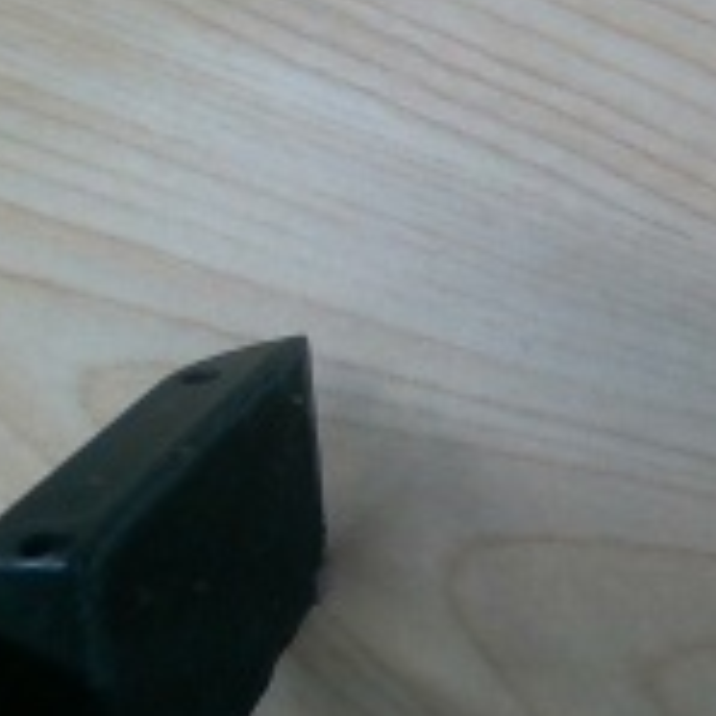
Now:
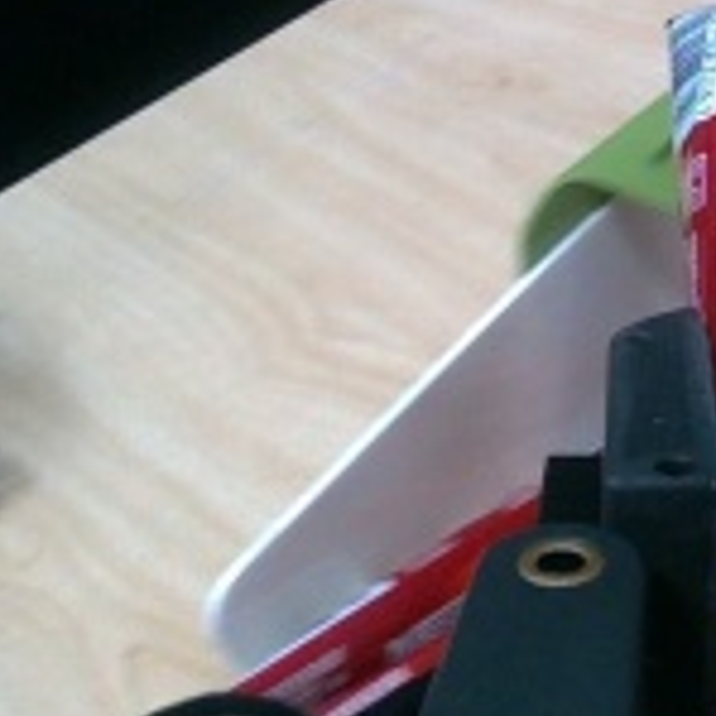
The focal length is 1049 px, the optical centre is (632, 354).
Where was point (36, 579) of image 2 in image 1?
out of view
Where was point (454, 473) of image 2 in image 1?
out of view
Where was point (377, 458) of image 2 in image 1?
out of view
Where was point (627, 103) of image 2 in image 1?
out of view
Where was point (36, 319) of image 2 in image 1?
out of view
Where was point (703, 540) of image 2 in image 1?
on the gripper
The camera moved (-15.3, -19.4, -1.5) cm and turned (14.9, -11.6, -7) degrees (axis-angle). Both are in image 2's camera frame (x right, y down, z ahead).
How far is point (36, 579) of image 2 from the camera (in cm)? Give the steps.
Match in image 1: out of view, so can't triangulate
Depth ~ 31.6 cm
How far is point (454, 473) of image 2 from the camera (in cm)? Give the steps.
Match in image 1: out of view, so can't triangulate
Depth ~ 21.1 cm
